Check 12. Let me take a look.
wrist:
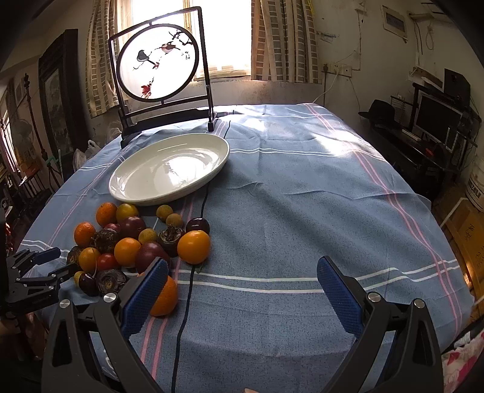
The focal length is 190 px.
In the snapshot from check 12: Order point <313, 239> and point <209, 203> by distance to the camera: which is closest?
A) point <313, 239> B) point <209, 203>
A) point <313, 239>
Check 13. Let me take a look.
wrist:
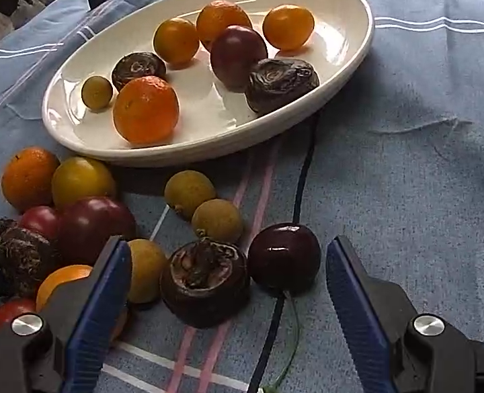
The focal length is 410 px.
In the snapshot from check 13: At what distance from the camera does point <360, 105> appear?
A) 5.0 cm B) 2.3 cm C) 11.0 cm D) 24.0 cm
D) 24.0 cm
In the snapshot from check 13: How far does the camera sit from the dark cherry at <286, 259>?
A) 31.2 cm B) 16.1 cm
B) 16.1 cm
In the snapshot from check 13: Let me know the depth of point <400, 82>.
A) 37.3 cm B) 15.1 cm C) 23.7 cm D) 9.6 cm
C) 23.7 cm
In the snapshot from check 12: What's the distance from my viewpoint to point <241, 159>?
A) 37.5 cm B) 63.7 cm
A) 37.5 cm
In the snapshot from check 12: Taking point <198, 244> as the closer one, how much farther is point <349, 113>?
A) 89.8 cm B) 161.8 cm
A) 89.8 cm
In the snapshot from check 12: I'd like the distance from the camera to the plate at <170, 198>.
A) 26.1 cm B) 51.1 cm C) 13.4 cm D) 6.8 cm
A) 26.1 cm
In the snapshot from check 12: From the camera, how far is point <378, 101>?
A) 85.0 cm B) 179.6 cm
A) 85.0 cm
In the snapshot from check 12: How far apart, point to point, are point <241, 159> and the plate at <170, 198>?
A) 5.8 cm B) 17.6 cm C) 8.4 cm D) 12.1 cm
B) 17.6 cm
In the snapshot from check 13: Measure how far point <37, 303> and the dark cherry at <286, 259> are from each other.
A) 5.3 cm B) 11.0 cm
B) 11.0 cm
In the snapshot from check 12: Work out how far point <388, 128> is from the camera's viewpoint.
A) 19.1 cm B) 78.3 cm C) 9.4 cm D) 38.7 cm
B) 78.3 cm
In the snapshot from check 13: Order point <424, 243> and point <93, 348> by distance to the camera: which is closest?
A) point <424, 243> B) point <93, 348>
B) point <93, 348>
